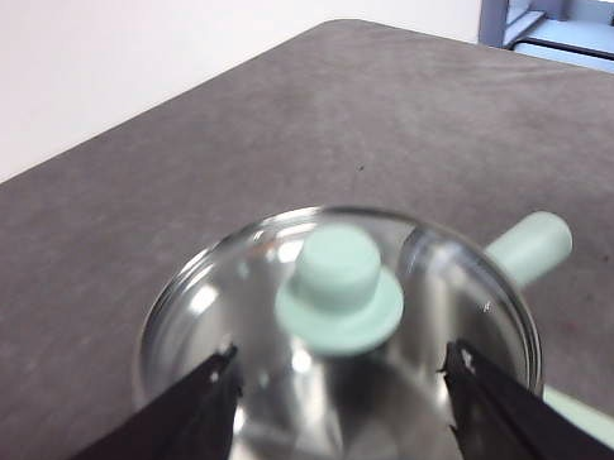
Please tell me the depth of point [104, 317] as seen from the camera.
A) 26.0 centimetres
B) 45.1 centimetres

B

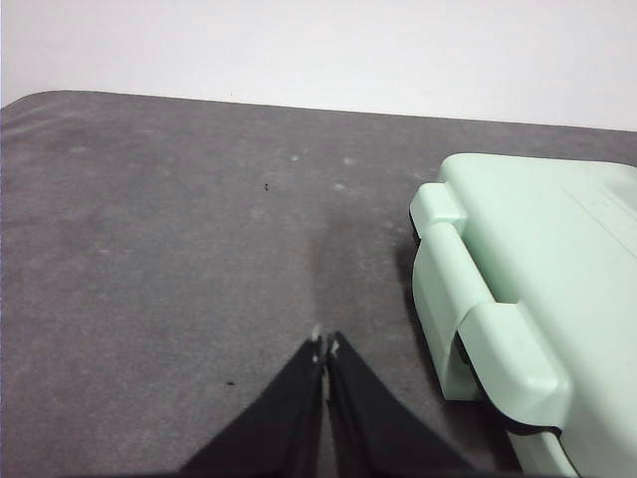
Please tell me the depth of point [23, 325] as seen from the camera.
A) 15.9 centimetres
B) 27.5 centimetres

B

